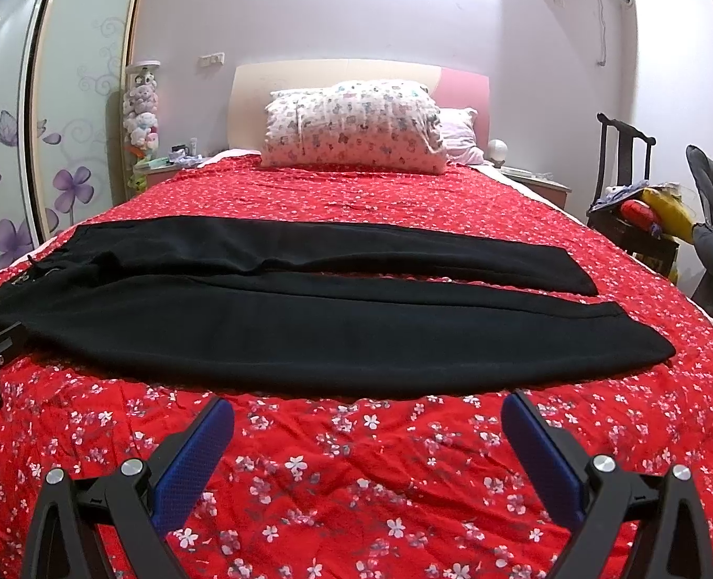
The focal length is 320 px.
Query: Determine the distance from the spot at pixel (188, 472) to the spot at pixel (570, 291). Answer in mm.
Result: 452 millimeters
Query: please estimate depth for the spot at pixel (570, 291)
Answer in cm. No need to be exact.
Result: 37 centimeters
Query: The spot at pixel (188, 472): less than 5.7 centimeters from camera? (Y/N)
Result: N
